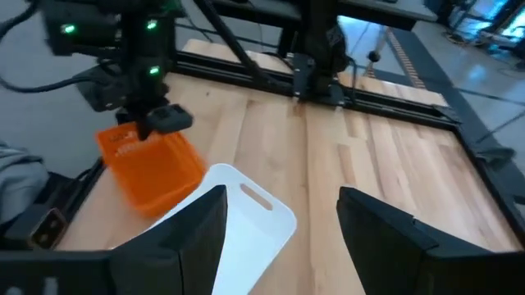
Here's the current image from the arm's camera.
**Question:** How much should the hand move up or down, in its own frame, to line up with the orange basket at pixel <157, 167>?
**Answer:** down by 5.0 inches

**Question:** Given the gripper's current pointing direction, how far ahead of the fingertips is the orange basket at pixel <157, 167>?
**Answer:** 12.0 inches

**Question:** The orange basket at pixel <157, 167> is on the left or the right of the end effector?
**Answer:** left

